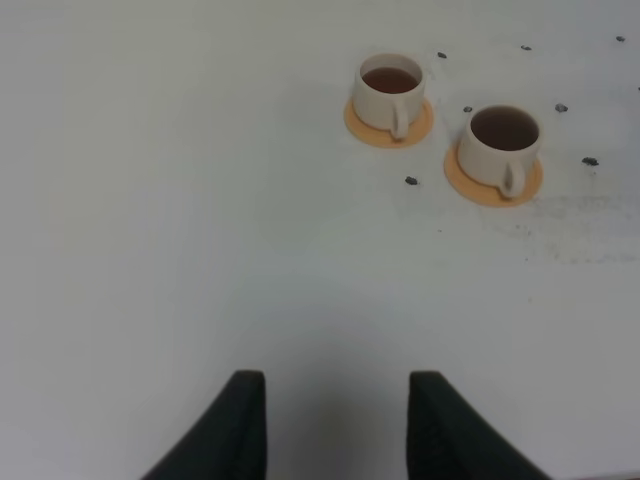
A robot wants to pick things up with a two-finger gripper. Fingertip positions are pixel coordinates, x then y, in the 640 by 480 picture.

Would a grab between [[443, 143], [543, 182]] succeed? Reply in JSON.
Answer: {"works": true}

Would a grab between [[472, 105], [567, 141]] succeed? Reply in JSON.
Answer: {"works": false, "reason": "slips"}

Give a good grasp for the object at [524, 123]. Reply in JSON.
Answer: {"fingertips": [[445, 140], [549, 165]]}

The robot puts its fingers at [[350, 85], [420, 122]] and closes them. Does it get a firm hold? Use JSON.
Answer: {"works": true}

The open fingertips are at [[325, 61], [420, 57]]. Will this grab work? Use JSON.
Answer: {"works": false, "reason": "misses"}

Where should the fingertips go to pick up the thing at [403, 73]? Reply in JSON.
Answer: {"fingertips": [[339, 99], [436, 106]]}

